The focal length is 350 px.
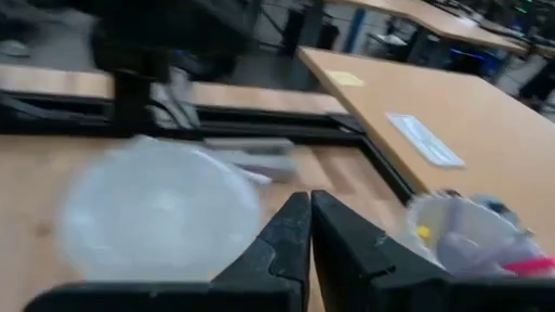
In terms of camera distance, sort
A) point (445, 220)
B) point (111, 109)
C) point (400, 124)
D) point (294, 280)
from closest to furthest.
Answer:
1. point (294, 280)
2. point (445, 220)
3. point (111, 109)
4. point (400, 124)

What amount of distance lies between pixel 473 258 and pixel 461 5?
3273mm

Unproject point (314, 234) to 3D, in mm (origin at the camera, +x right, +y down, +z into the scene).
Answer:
(10, 21, 96)

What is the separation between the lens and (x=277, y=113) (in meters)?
0.579

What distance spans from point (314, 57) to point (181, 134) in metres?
0.552

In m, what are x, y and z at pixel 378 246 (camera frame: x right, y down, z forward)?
(0.020, 0.018, 0.070)

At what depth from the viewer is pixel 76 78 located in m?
0.536

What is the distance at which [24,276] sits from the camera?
280mm

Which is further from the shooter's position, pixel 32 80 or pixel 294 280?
pixel 32 80

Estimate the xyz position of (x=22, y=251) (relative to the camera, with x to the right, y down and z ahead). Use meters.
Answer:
(-0.217, 0.082, 0.297)

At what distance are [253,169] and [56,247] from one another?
223 mm

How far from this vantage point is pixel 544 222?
1.873 feet

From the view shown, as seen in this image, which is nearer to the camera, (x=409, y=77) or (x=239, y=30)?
(x=239, y=30)

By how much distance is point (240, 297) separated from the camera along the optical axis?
34 mm

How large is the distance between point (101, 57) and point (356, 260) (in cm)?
42.7

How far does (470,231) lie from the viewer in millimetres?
308

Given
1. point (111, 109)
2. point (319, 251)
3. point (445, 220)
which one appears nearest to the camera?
point (319, 251)

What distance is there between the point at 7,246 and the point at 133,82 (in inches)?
8.67

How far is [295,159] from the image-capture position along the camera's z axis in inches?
20.30

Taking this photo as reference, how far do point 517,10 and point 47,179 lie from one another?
348.5 centimetres

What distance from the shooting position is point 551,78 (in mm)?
2707

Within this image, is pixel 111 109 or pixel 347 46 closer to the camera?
pixel 111 109

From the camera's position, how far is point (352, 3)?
5.717ft
